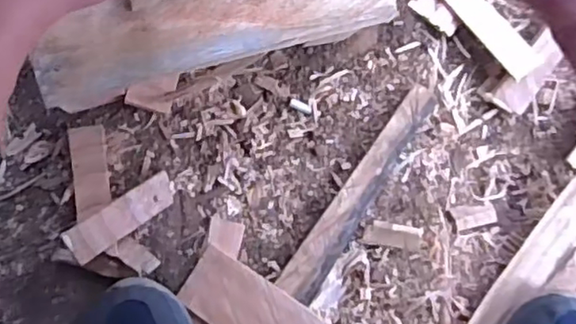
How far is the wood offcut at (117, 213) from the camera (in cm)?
54.6
